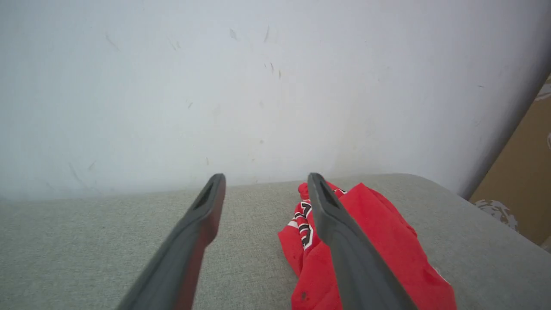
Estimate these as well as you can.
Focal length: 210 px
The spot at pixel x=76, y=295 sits 19.5 centimeters from the camera.
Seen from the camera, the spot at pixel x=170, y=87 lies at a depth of 40.1 centimeters.
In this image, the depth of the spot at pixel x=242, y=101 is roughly 44.7 centimeters.
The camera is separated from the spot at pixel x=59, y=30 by 32.1 centimeters.
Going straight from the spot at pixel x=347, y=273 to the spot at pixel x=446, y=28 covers 67.0 centimeters.
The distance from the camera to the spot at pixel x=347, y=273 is 6.5 centimeters.
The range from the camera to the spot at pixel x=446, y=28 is 49.4 centimeters.
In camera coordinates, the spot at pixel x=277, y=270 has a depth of 24.4 centimeters.
